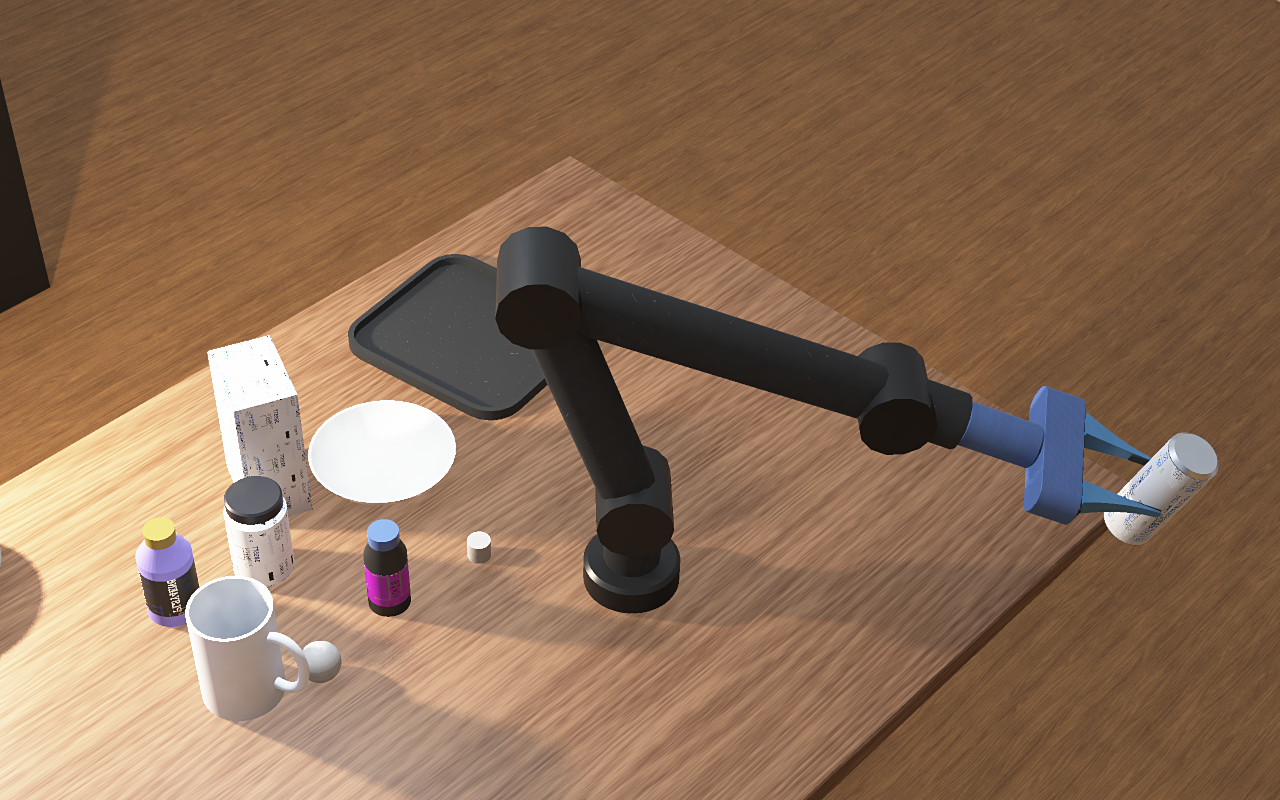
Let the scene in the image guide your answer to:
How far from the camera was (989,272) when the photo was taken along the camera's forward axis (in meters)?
3.382

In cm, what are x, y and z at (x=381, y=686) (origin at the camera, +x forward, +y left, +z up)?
(177.8, 24.5, -27.2)

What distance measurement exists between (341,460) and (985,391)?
4.804 feet

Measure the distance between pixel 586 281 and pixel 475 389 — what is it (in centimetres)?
49.3

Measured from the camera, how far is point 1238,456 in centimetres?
304.6

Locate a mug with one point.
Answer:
[246,660]

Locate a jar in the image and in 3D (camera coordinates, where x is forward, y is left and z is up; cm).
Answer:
(258, 530), at (180.4, 36.7, -12.6)

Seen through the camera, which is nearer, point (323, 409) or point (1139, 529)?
point (1139, 529)

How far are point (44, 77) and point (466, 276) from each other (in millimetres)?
1892

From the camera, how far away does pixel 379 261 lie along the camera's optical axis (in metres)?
3.358

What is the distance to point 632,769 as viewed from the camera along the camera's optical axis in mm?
1715

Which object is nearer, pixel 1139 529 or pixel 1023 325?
pixel 1139 529

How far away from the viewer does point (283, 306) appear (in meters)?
3.258

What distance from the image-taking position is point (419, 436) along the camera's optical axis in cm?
201.4

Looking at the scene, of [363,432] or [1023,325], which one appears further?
[1023,325]

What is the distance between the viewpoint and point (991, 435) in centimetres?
177.9

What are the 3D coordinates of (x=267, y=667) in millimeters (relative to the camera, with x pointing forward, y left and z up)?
(1716, 341, -245)

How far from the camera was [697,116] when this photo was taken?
372.3 cm

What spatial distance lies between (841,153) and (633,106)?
430 mm
